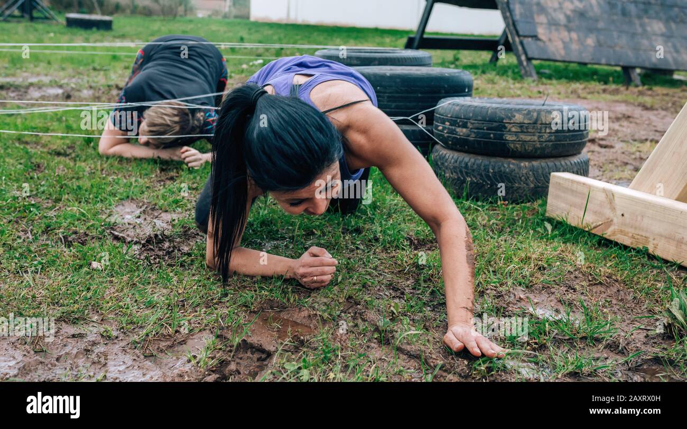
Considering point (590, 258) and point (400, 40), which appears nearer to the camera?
point (590, 258)

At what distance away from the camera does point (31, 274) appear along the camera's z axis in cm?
239

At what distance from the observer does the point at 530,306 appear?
7.36 feet

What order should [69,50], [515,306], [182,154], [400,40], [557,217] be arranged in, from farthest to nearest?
1. [400,40]
2. [69,50]
3. [182,154]
4. [557,217]
5. [515,306]

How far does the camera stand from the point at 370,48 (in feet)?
17.6

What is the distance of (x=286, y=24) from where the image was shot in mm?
18078

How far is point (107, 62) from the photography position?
26.5 ft

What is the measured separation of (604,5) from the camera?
8117 millimetres

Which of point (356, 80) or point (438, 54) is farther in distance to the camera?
point (438, 54)

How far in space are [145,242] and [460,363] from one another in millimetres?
1688

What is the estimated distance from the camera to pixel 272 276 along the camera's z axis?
7.82 feet

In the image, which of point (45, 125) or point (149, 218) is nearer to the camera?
point (149, 218)

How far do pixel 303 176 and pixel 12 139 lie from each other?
344 centimetres

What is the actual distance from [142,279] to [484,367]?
4.92 ft

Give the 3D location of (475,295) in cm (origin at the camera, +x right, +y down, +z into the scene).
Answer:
(56, 34, 229)

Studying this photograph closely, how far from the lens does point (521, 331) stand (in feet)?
6.71

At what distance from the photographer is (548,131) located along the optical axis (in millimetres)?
3096

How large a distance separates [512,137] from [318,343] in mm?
1788

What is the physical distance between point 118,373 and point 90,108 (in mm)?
3513

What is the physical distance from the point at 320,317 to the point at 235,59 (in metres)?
7.03

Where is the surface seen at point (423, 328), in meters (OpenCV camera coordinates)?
(0.31, 0.44, 2.09)

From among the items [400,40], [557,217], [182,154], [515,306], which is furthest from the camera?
[400,40]

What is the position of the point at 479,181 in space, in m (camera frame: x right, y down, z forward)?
(0.81, -0.20, 3.23)
